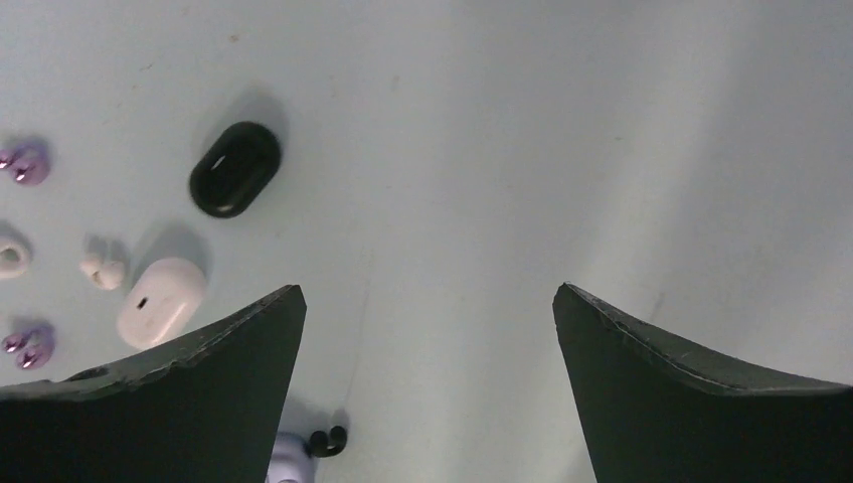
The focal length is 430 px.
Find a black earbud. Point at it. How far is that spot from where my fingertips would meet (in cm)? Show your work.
Where the fingertips would meet: at (428, 293), depth: about 14.9 cm
Black earbud: at (327, 445), depth: about 30.9 cm
Ahead = object depth - fingertip depth = 30.9 - 14.9 = 16.0 cm
Right of the fingertips: about -7.3 cm
Down from the fingertips: about 12.8 cm
Total distance = sqrt(ahead^2 + right^2 + down^2) = sqrt(16.0^2 + (-7.3)^2 + 12.8^2) = 21.8 cm
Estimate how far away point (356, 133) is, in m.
0.283
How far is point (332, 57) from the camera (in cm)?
27.5
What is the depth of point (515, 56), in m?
0.279
